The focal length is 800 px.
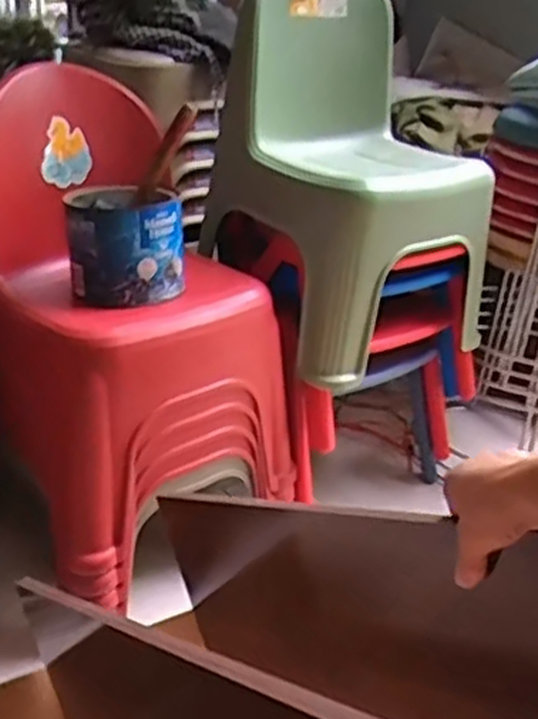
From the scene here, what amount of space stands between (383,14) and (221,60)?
28.4cm

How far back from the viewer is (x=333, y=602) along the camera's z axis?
1.06 metres

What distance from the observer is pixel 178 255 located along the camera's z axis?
1091 mm

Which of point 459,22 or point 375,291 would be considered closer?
point 375,291

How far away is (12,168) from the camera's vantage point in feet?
3.67

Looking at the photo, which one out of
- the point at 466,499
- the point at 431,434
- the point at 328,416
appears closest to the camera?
the point at 466,499

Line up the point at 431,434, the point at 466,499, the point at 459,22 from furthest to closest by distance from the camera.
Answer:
the point at 459,22 > the point at 431,434 > the point at 466,499

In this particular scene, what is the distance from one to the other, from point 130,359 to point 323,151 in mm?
550

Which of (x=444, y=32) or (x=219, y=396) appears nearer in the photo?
(x=219, y=396)

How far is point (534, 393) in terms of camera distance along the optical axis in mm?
1454

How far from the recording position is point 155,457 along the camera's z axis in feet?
3.48

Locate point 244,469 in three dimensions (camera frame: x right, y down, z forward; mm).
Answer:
(-37, 163, 1190)

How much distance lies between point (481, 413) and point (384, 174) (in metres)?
0.66

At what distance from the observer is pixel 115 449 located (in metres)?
1.01

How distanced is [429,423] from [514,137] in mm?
520

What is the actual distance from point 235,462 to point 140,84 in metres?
0.70

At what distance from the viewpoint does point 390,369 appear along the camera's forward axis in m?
1.34

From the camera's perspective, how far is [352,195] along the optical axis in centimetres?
108.0

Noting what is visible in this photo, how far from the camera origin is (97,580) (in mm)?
1081

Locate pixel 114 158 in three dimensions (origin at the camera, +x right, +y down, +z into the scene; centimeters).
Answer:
(-22.9, -29.6, 120.7)

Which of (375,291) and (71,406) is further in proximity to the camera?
(375,291)

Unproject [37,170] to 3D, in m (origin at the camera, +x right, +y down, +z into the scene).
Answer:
(-0.326, -0.266, 1.140)

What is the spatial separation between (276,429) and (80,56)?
0.77 metres
